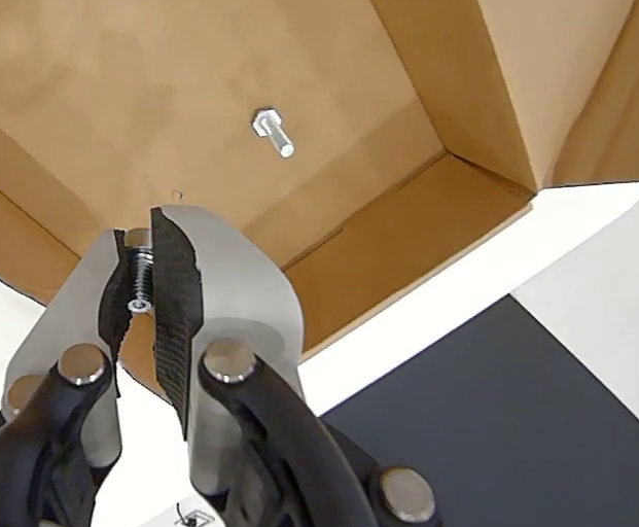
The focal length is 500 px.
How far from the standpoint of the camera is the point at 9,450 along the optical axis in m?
0.063

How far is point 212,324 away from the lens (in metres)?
0.095

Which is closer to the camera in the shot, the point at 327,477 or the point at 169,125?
the point at 327,477

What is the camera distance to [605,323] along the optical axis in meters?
1.950

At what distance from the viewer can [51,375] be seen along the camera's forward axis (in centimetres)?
7.7

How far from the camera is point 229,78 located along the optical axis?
0.786 feet

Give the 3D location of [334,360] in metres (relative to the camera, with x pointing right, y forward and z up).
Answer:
(0.007, 0.397, -0.076)

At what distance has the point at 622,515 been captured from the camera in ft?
2.628

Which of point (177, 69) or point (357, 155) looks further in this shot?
point (357, 155)

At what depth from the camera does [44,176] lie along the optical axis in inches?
8.95

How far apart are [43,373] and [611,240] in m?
1.843

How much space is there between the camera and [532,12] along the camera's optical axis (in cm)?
22.3

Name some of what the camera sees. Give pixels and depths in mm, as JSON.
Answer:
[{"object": "loose bolt", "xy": [275, 132], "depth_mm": 259}]

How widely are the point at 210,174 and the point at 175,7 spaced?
0.087 m

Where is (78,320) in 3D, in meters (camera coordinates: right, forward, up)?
(-0.048, 0.091, -0.012)

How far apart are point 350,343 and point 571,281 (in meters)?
1.549

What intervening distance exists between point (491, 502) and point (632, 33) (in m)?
0.778

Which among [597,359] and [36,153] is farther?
[597,359]
